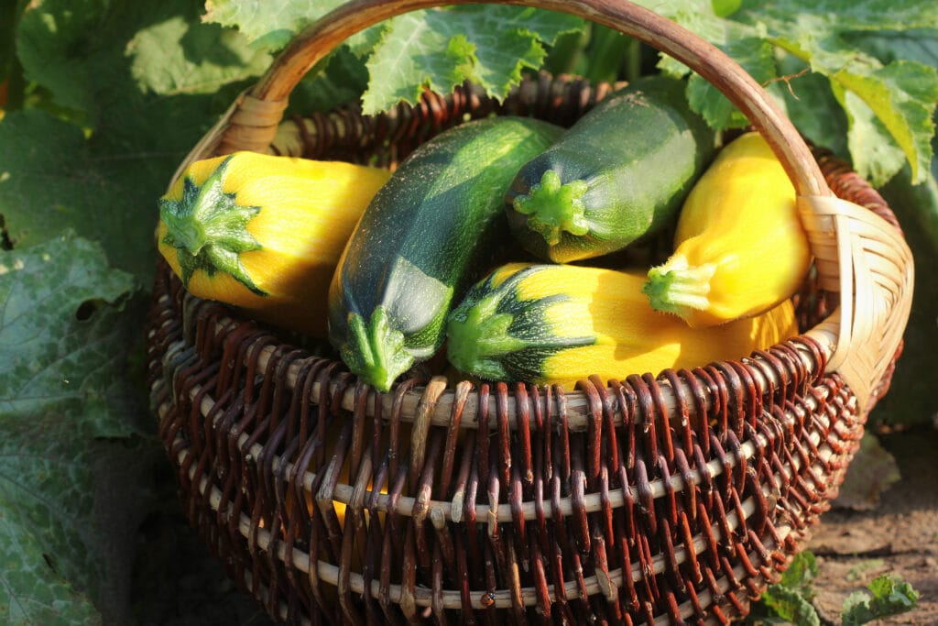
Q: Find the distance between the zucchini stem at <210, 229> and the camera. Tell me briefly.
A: The estimated depth of the zucchini stem at <210, 229> from the camera is 751 millimetres.
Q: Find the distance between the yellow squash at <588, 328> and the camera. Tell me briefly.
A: The estimated depth of the yellow squash at <588, 328> from the camera is 746 millimetres.
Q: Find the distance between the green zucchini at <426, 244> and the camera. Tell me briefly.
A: The estimated depth of the green zucchini at <426, 244> from the camera is 766 millimetres.
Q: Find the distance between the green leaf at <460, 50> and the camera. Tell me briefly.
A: The estimated depth of the green leaf at <460, 50> from the camera is 862 millimetres.
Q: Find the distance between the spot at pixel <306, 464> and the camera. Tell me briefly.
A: The estimated depth of the spot at pixel <306, 464> from the camera is 704 millimetres.
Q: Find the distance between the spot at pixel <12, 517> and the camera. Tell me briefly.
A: The estimated depth of the spot at pixel <12, 517> from the camera is 810 millimetres.
